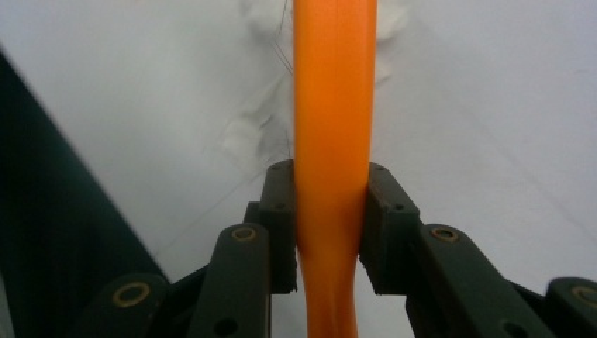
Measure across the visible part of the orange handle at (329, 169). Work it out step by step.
True span ≈ 2.1 cm
Opposite edges: (294, 169), (368, 169)
Apparent span = 368 − 294 = 74 px
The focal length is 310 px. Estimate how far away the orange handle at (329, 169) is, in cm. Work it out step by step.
Distance = focal length × true span / apparent span = 310 × 2.1 / 74 = 8.8 cm
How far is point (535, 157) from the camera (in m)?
0.180
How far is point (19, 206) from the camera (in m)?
0.208
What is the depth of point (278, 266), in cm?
7.8
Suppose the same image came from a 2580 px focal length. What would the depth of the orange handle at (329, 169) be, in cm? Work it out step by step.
Distance = focal length × true span / apparent span = 2580 × 2.1 / 74 = 73.2 cm
